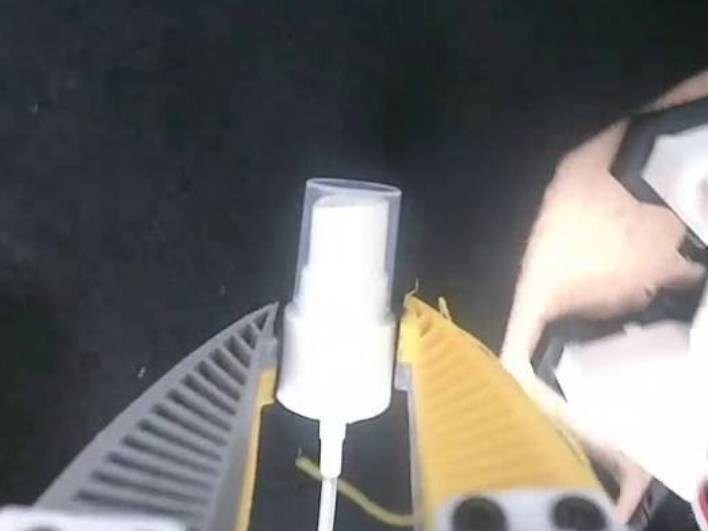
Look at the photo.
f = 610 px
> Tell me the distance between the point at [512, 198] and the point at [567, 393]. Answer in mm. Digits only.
53
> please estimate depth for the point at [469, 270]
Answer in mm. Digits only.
152
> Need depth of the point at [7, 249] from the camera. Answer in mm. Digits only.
158
